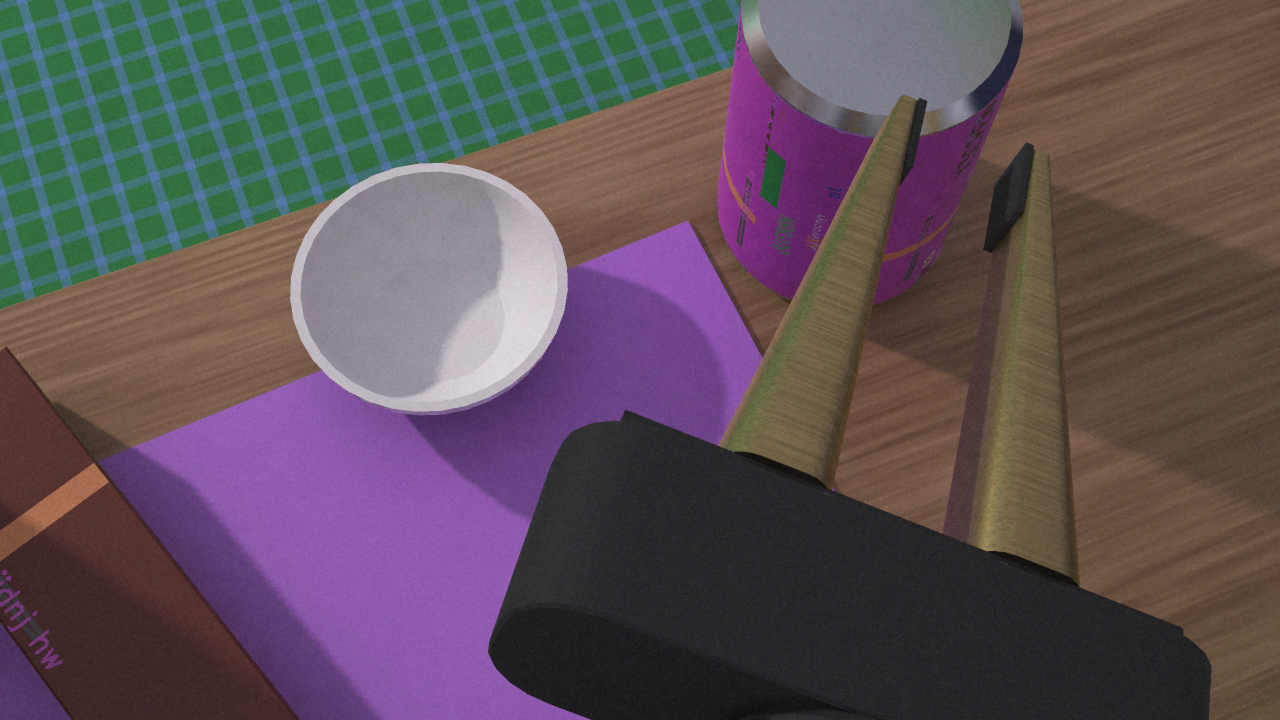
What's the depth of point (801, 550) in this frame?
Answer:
Approximately 277 millimeters
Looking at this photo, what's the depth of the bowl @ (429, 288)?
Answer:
Approximately 513 millimeters
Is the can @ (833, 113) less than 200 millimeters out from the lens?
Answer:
No
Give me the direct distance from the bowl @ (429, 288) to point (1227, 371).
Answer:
Approximately 247 millimeters
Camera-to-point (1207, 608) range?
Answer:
Approximately 483 millimeters
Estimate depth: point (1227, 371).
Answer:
Approximately 513 millimeters
